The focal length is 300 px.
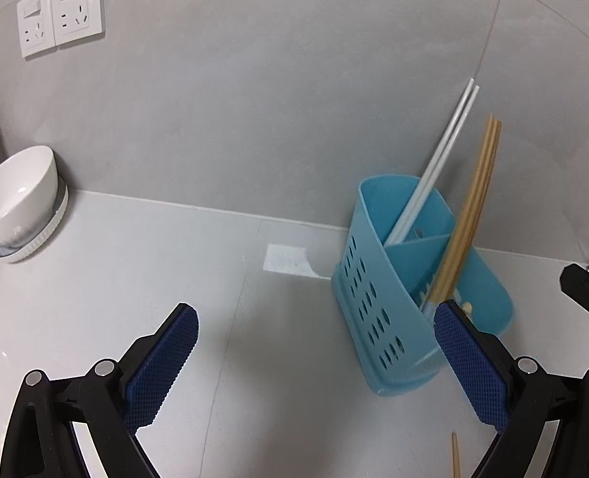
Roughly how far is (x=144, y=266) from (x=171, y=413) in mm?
169

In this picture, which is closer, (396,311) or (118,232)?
(396,311)

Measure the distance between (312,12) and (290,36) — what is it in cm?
2.8

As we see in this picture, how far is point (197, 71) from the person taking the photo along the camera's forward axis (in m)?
0.237

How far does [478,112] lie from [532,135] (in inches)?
3.13

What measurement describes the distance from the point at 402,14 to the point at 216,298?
1.044ft

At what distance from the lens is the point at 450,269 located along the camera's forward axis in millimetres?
202

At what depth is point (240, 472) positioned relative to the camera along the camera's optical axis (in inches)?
7.34

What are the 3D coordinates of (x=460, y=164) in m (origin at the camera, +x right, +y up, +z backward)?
(0.178, 0.080, -0.274)

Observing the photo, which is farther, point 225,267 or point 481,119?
point 225,267

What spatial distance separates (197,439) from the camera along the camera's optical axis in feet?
0.662

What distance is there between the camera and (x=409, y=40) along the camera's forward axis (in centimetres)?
19.2

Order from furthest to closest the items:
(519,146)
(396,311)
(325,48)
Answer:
(519,146) → (325,48) → (396,311)

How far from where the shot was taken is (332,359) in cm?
26.4

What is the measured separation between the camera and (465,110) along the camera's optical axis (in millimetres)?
213

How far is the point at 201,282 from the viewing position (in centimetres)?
30.6

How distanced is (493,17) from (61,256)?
1.787ft

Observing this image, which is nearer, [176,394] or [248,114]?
[176,394]

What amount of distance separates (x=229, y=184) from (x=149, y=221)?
12.1cm

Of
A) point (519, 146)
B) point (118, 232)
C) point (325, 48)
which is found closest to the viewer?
point (325, 48)

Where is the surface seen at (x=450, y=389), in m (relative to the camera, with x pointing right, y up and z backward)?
(0.156, -0.156, -0.242)

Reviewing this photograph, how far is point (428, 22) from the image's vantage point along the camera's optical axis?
0.176 meters

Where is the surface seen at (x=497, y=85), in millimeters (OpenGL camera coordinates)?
(189, 144, -200)
